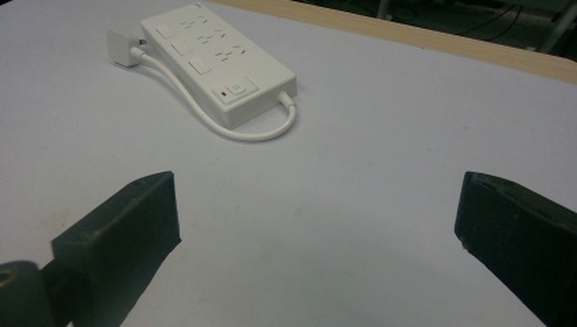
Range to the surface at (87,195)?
24.4 cm
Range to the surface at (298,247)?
21.3 cm
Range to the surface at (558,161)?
25.5 cm
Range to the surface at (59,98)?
32.2 cm
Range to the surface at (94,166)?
26.3 cm
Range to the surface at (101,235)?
6.1 cm
